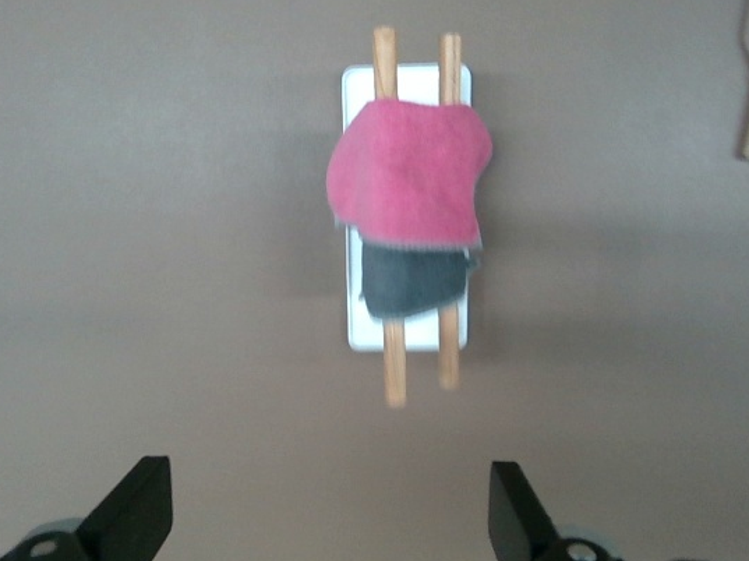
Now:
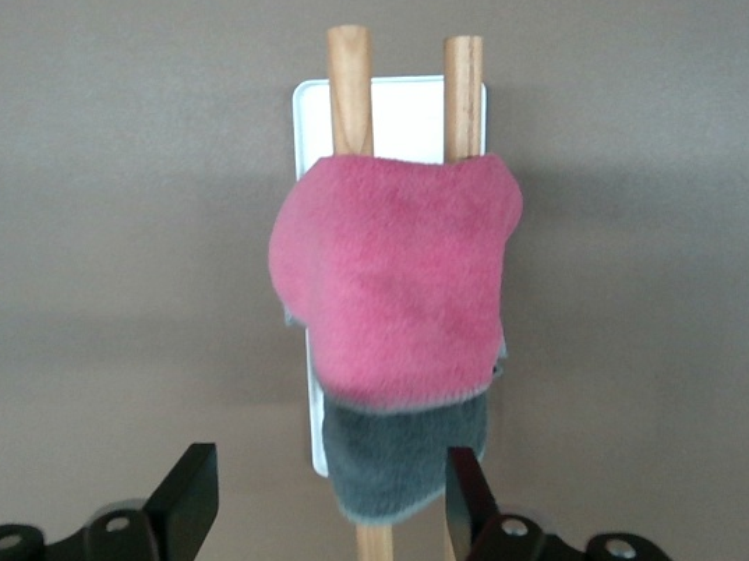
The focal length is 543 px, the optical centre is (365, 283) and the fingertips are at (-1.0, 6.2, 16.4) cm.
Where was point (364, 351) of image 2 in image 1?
[391, 210]
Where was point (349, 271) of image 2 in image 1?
[383, 163]
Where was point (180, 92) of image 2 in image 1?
[265, 76]
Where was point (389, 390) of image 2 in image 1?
[405, 233]
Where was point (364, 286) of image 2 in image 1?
[391, 172]
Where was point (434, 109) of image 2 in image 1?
[435, 85]
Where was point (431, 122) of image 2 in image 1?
[432, 91]
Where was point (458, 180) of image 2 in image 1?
[445, 115]
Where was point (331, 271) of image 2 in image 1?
[372, 163]
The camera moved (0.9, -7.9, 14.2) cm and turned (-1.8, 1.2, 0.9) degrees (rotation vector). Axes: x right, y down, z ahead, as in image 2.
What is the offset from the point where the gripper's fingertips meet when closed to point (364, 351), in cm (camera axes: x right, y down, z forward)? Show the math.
Match in image 1: (391, 210)
Lens distortion: small
With the camera's turn undone = (391, 210) rotated by (1.8, -1.2, -0.9) degrees = (378, 192)
Parallax in y = 192 − 351 = -159 px
Pixels from centre = 192 − 283 = -91 px
Depth = (focal length × move down − pixels from centre × move ahead) ÷ parallax = (543 × (-7.9) − (-91) × 14.2) ÷ (-159) = (-4289.7 − (-1292.2)) ÷ (-159) = -2997.5 ÷ (-159) = 18.9 cm
Right of the camera = (x − centre x) × depth ÷ focal length = (364 − 365) × 18.9 ÷ 543 = 0.0 cm
Down from the camera = (y − centre y) × depth ÷ focal length = (351 − 283) × 18.9 ÷ 543 = 2.4 cm
From the fingertips = (right, down, depth) − fingertips = (0.0, 2.4, 18.9) − (-1.0, 6.2, 16.4) = (1.0, -3.8, 2.5) cm
Would closing now pinch that exact spot? no
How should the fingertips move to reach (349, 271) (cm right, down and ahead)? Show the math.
Match in image 1: (383, 163)
Lens distortion: small
With the camera's turn undone = (383, 163) rotated by (1.8, -1.2, -0.9) degrees = (370, 145)
Parallax in y = 145 − 271 = -126 px
Pixels from centre = 145 − 283 = -138 px
Depth = (focal length × move down − pixels from centre × move ahead) ÷ parallax = (543 × (-7.9) − (-138) × 14.2) ÷ (-126) = (-4289.7 − (-1959.6)) ÷ (-126) = -2330.1 ÷ (-126) = 18.5 cm
Right of the camera = (x − centre x) × depth ÷ focal length = (349 − 365) × 18.5 ÷ 543 = -0.5 cm
Down from the camera = (y − centre y) × depth ÷ focal length = (271 − 283) × 18.5 ÷ 543 = -0.4 cm
From the fingertips = (right, down, depth) − fingertips = (-0.5, -0.4, 18.5) − (-1.0, 6.2, 16.4) = (0.5, -6.6, 2.1) cm
Would closing now pinch that exact spot? no
